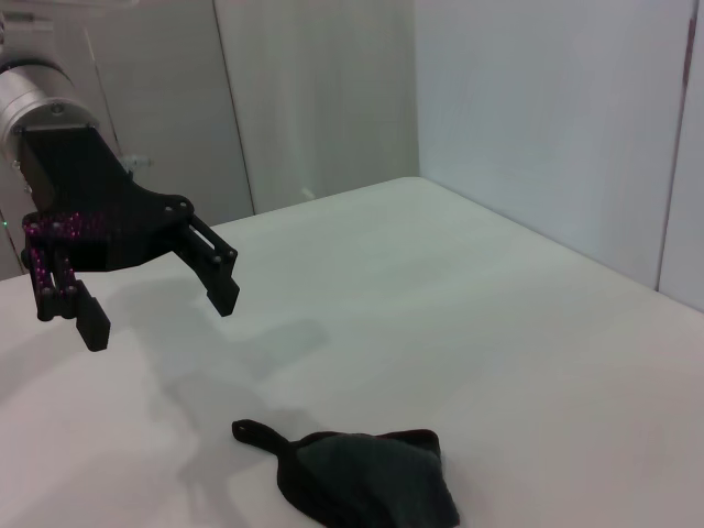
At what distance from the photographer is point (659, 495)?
0.382 metres

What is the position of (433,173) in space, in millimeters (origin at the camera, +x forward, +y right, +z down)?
(855, 96, -119)

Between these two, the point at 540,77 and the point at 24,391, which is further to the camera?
the point at 540,77

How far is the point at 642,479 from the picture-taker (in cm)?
39.4

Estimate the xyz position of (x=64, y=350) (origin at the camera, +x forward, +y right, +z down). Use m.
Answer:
(0.577, -0.253, 0.073)

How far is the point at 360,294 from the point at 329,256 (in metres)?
0.090

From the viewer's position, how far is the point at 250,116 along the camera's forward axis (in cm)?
183.9

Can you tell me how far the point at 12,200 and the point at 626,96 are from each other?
1560 millimetres

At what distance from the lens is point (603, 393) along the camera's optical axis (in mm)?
467

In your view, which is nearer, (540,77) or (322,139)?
(540,77)

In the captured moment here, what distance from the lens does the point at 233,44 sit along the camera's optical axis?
5.867ft

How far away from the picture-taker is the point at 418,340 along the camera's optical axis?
545 mm

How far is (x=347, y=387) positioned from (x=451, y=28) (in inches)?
17.55

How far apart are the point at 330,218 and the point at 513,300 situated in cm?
27.2

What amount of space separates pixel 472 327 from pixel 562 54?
263 millimetres

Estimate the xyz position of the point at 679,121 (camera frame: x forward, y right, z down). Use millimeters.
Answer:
(517, 246, -111)

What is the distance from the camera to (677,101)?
514mm

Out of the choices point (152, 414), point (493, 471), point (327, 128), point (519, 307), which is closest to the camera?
point (493, 471)

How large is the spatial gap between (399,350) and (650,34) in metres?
0.313

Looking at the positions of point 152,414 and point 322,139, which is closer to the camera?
point 152,414

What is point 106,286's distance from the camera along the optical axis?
2.211 ft

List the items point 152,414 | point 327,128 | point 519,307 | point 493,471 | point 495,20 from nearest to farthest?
1. point 493,471
2. point 152,414
3. point 519,307
4. point 495,20
5. point 327,128

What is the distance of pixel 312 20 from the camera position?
1.365 metres
